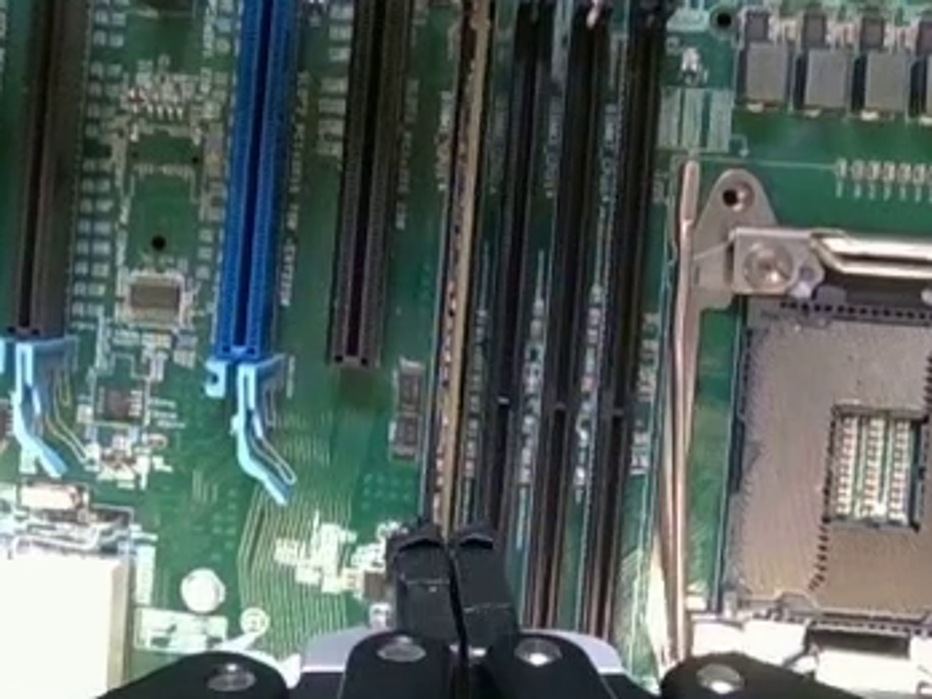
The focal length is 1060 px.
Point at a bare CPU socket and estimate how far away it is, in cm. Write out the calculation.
Position in the image: (871, 475)
Edge pixels: (864, 625), (886, 310)
Size in the image = sqrt((886 - 864)**2 + (625 - 310)**2) = 316 px
Physical size ~ 5.7 cm
Depth = focal length * physical size / size in the image = 1060 * 5.7 / 316 = 19.1 cm
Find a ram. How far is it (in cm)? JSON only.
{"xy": [464, 234], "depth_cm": 19.3}
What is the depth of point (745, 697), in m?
0.099
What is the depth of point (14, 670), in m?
0.197
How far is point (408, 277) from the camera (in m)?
0.197
